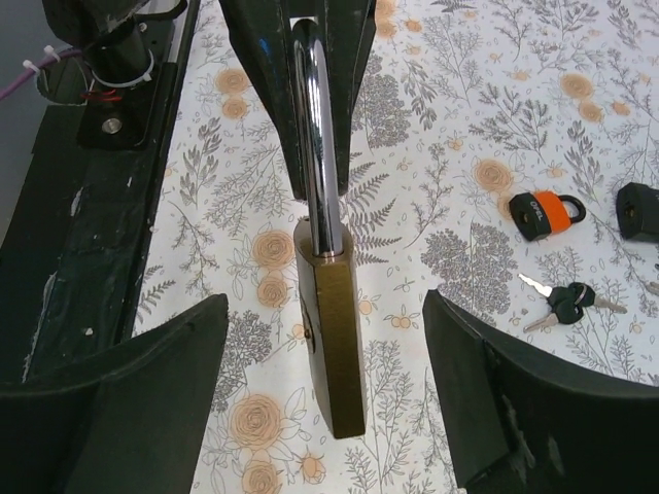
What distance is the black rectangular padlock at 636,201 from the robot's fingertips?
approx 384 millimetres
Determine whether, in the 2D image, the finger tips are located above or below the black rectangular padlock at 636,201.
In the 2D image, the finger tips are below the black rectangular padlock at 636,201.
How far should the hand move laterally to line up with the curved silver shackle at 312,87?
That's 3 millimetres left.
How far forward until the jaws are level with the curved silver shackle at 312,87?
Still 20 millimetres.
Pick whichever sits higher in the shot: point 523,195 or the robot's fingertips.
In the shot, point 523,195 appears higher than the robot's fingertips.
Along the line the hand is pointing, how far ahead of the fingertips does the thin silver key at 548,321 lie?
99 millimetres ahead.
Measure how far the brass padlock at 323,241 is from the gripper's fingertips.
Something like 56 millimetres.
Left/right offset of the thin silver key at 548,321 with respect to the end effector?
Roughly 193 millimetres right for the thin silver key at 548,321.
